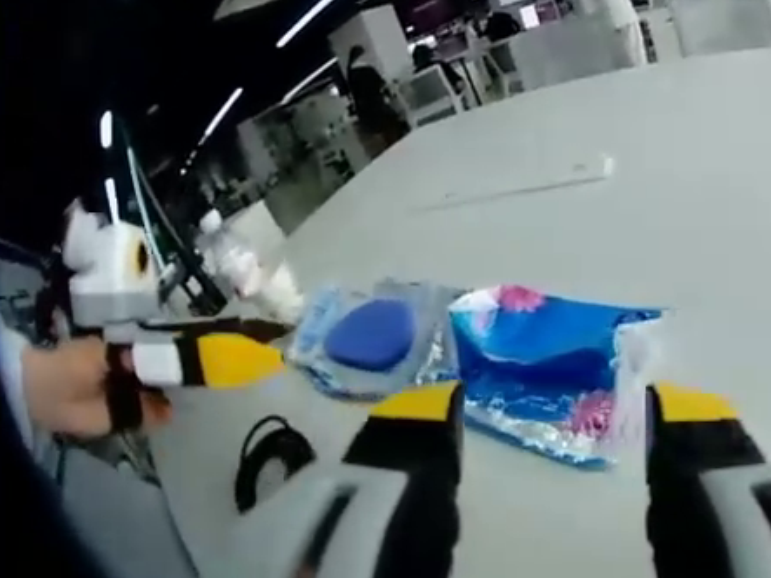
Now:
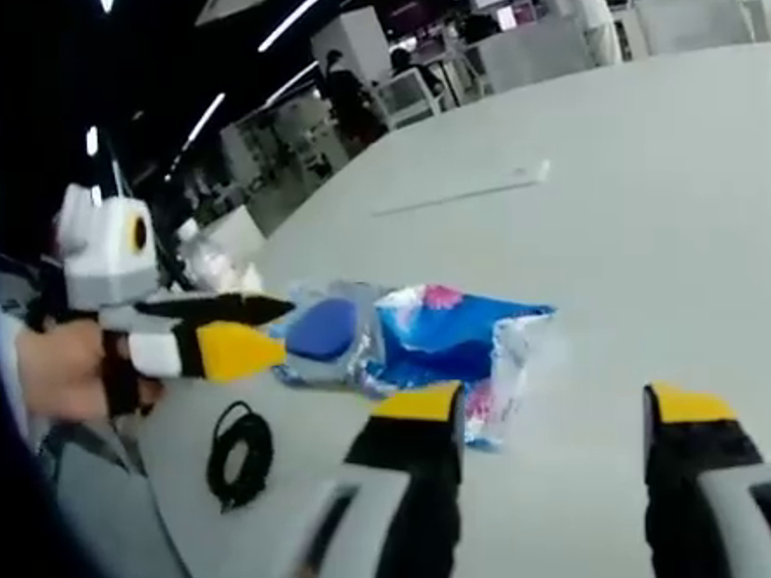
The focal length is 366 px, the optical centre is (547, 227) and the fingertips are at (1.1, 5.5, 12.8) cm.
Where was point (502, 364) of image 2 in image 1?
[622, 375]
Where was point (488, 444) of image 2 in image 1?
[601, 464]
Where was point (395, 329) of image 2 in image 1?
[472, 337]
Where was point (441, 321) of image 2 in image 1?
[522, 326]
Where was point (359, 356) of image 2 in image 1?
[428, 367]
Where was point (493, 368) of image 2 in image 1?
[615, 379]
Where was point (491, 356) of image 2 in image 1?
[612, 365]
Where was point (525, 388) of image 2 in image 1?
[637, 399]
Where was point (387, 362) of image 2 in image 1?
[461, 374]
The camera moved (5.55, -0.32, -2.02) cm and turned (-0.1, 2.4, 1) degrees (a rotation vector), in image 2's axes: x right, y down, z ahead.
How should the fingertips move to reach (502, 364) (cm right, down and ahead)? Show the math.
Match in image 1: (622, 375)
Lens distortion: small
Corrected for the turn = (622, 375) rotated by (0.1, -2.4, -1) degrees = (609, 372)
Disparity in x = 609 − 502 = 107 px
Pixels from centre = 609 − 547 = 62 px
Depth = (focal length × move right − pixels from centre × move ahead) ÷ disparity = (366 × 5.55 − 62 × (-2.02)) ÷ 107 = (2031.3 − (-125.24)) ÷ 107 = 2156.54 ÷ 107 = 20.2 cm
Right of the camera ≈ -2.6 cm
Down from the camera ≈ 8.0 cm
From the fingertips = (right, down, depth) − fingertips = (-2.6, 8.0, 20.2) − (1.1, 5.5, 12.8) = (-3.7, 2.5, 7.4) cm
Would the fingertips close on that exact spot? no
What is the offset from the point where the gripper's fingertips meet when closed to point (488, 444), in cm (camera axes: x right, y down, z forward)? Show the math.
Match in image 1: (601, 464)
Lens distortion: too large to triangulate
Depth ≈ 17.9 cm
Right of the camera ≈ -3.3 cm
Down from the camera ≈ 12.4 cm
From the fingertips = (right, down, depth) − fingertips = (-3.3, 12.4, 17.9) − (1.1, 5.5, 12.8) = (-4.4, 6.9, 5.1) cm
Would the fingertips close on that exact spot? no
